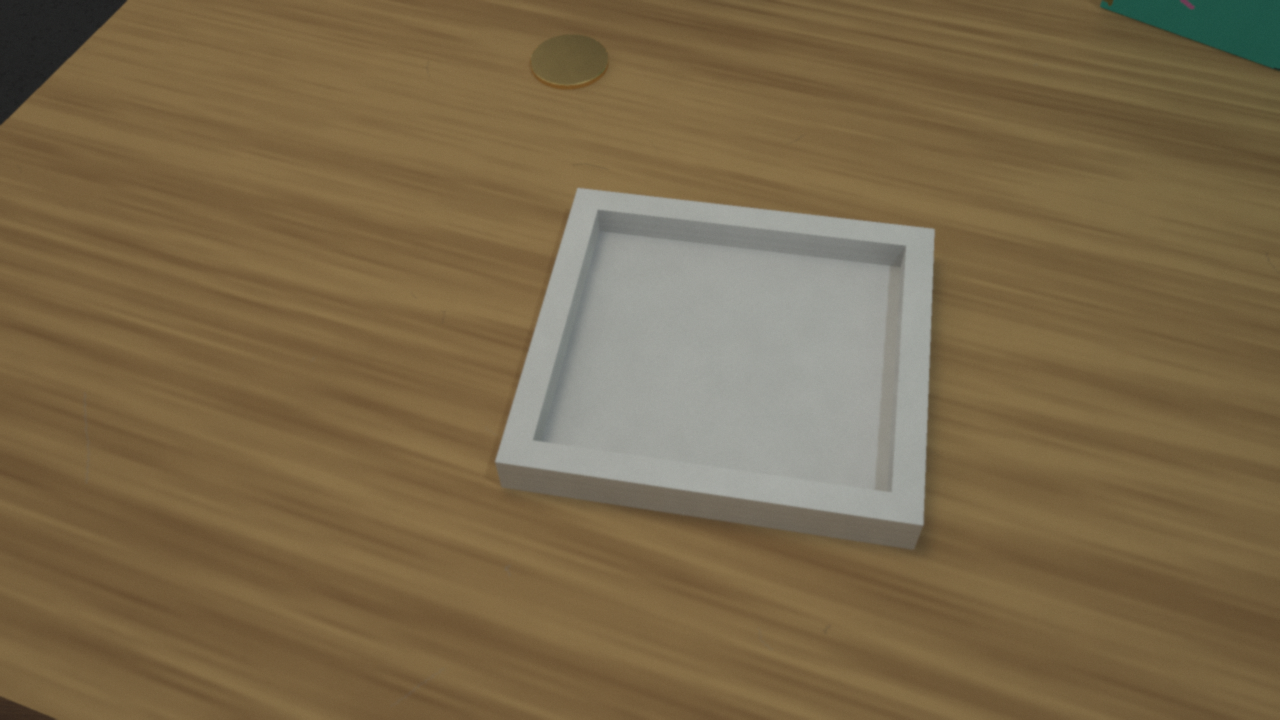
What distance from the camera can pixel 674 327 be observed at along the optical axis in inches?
10.74

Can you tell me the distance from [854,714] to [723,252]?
12.1 centimetres

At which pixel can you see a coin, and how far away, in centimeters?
[569,61], 33.5 centimeters

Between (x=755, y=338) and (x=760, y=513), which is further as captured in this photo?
(x=755, y=338)

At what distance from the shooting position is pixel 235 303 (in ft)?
0.934

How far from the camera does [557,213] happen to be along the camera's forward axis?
0.986 ft

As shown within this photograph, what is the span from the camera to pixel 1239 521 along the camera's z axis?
0.241 metres

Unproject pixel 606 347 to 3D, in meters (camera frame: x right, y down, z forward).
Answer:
(-0.008, -0.003, 0.270)

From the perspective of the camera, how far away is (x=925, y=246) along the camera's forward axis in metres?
0.275

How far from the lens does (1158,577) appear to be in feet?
0.768

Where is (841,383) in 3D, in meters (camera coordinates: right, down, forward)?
(0.047, 0.006, 0.262)

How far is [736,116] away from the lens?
0.321 metres

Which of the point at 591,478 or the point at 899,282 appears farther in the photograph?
the point at 899,282

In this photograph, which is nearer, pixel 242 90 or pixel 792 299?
pixel 792 299

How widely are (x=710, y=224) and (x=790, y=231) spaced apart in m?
0.020

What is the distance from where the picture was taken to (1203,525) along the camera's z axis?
0.241 m

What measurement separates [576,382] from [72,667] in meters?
0.122

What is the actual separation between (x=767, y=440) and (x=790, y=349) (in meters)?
0.027
